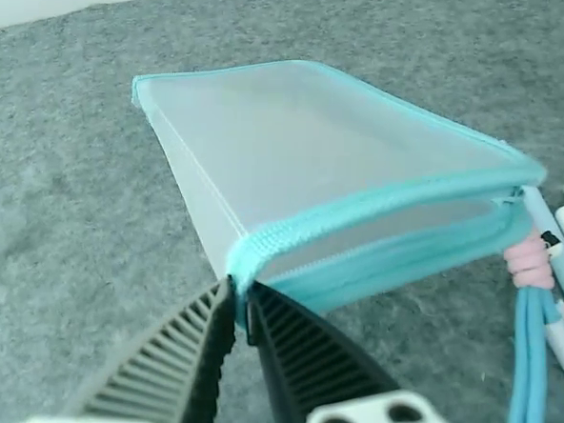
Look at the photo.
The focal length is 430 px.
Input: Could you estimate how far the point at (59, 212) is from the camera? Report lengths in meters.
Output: 0.268 m
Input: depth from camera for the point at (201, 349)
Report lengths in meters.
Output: 0.093 m
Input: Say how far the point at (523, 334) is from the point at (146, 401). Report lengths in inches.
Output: 6.2 in
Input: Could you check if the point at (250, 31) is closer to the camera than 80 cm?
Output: Yes
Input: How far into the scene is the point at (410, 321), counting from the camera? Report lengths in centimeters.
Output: 20.6 cm
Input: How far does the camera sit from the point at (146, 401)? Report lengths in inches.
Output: 3.2 in
